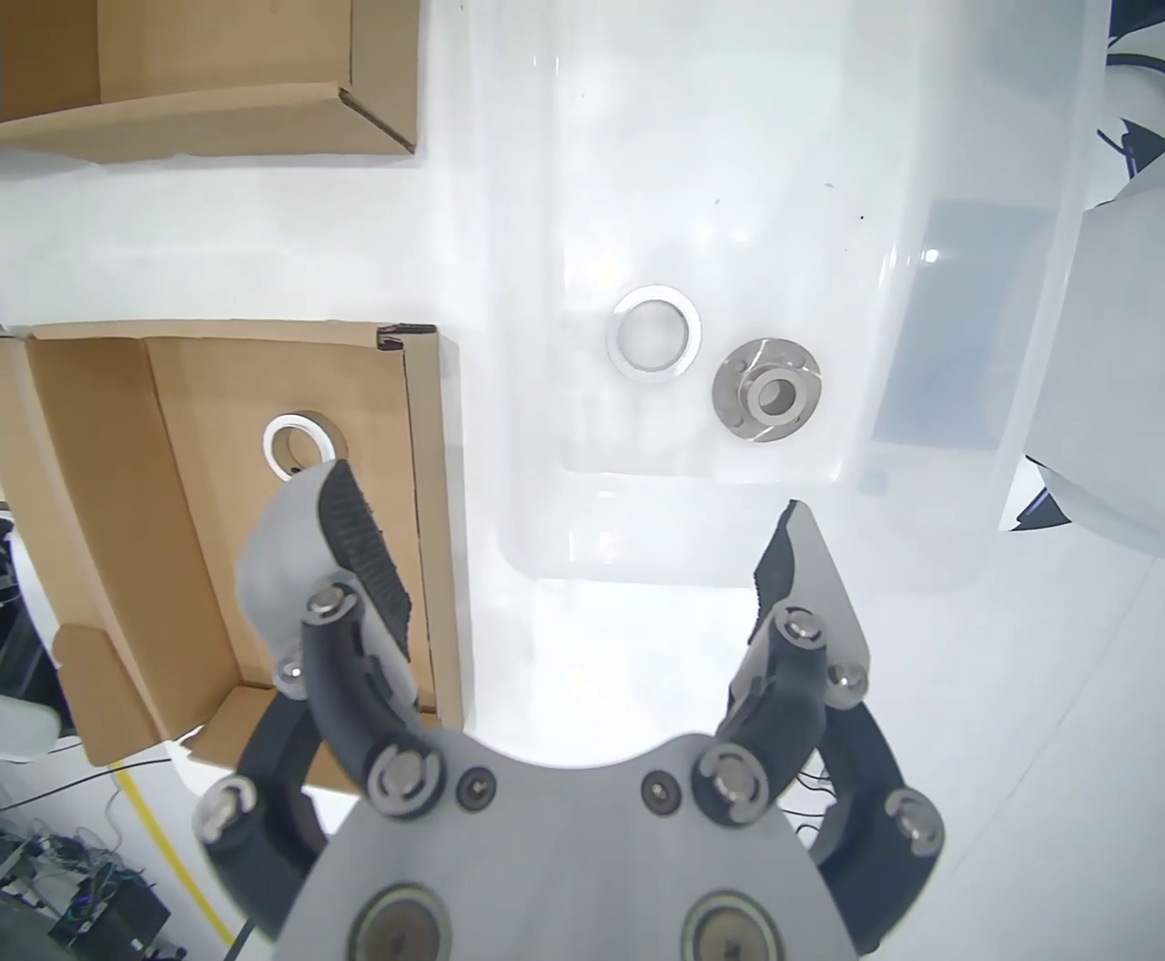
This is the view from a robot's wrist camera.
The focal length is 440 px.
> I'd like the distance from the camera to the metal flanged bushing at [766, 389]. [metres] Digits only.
0.223
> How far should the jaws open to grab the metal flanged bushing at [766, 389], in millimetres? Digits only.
56
